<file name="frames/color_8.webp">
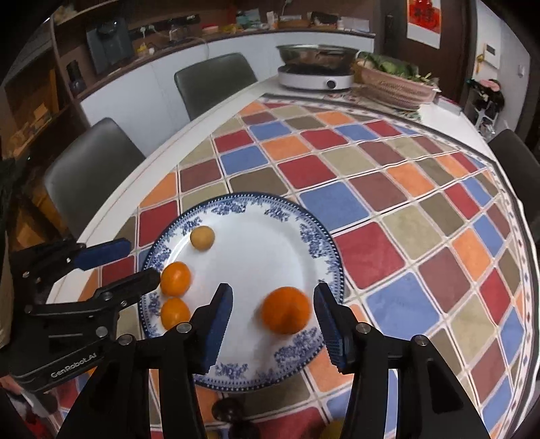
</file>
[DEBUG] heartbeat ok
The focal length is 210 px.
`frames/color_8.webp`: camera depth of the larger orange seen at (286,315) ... 15.2 centimetres
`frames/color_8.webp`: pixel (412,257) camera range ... 19.9 centimetres
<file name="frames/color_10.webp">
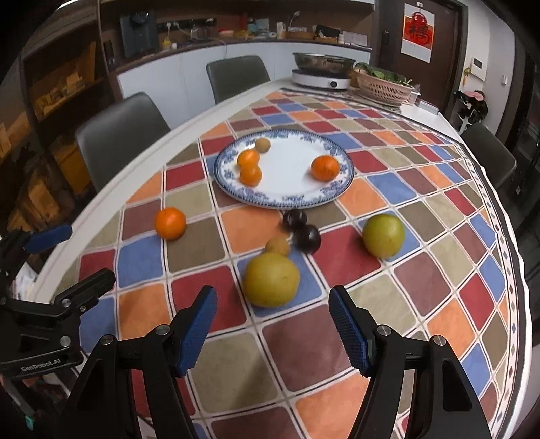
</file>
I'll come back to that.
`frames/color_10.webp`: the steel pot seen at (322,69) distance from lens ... 59.8 centimetres
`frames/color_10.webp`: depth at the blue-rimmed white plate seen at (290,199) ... 25.9 centimetres
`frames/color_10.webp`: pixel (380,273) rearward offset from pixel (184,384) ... 6.5 centimetres
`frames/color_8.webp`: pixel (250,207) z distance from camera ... 24.9 centimetres
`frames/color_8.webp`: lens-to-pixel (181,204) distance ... 28.4 centimetres
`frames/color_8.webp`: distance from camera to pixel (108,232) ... 27.1 centimetres
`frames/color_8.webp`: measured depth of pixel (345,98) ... 47.8 centimetres
